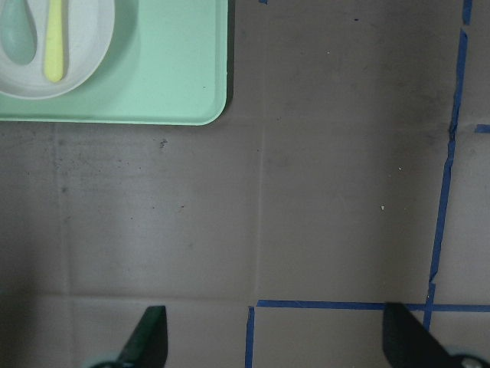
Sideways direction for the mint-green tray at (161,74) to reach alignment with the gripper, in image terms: right.
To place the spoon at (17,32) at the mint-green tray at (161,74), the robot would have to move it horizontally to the right in the image.
